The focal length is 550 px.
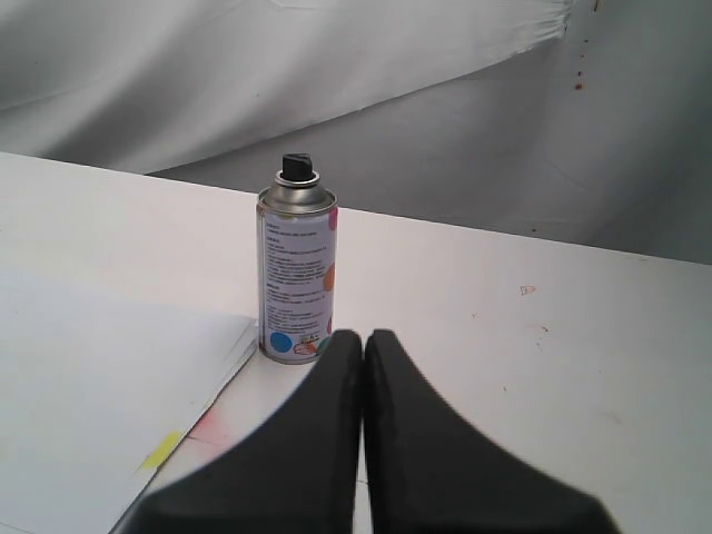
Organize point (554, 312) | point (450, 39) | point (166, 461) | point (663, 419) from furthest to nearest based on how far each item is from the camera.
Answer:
point (450, 39) > point (554, 312) > point (663, 419) > point (166, 461)

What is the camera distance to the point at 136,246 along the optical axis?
598 mm

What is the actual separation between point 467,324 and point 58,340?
1.134 ft

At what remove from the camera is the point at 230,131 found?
1007 millimetres

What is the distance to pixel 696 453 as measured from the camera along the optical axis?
1.240 ft

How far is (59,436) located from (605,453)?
35.9cm

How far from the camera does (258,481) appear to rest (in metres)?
0.064

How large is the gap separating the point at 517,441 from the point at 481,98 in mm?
658

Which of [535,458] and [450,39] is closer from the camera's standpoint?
[535,458]

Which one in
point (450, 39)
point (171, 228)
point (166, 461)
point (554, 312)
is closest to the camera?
point (166, 461)

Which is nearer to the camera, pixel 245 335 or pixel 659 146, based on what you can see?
pixel 245 335

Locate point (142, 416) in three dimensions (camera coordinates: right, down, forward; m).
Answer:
(-0.144, 0.116, 0.374)

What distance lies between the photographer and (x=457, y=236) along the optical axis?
26.61 inches

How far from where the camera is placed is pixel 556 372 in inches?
17.66

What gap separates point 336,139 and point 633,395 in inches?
26.97

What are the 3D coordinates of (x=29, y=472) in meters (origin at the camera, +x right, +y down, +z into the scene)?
(-0.194, 0.135, 0.329)

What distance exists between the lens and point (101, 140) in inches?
42.09

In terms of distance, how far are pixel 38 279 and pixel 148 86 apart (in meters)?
0.580

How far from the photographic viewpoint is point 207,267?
22.25 inches

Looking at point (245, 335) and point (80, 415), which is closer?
point (80, 415)

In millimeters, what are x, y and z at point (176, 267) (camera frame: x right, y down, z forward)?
(-182, 22, 561)

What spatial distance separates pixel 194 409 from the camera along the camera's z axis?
0.383 metres

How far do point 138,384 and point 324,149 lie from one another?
0.666m
